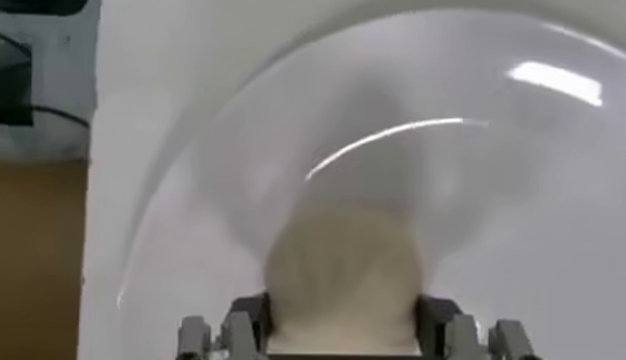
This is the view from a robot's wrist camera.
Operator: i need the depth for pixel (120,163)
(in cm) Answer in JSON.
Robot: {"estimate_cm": 27.0}
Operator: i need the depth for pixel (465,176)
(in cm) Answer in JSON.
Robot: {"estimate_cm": 25.6}
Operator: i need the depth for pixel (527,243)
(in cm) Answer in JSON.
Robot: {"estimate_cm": 25.8}
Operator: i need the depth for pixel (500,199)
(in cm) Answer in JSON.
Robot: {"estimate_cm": 25.7}
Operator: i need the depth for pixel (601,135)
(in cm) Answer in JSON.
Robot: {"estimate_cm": 24.8}
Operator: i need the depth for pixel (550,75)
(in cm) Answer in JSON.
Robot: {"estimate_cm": 24.4}
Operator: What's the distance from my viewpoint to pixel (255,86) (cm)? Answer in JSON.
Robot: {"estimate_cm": 23.9}
